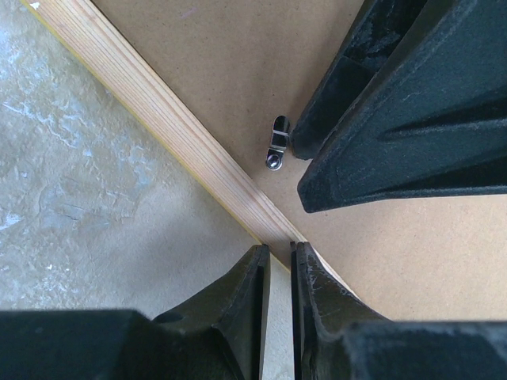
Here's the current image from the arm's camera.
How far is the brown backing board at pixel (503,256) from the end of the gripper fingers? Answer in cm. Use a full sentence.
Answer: Distance from the claw tips to the brown backing board at pixel (503,256) is estimated at 17.9 cm.
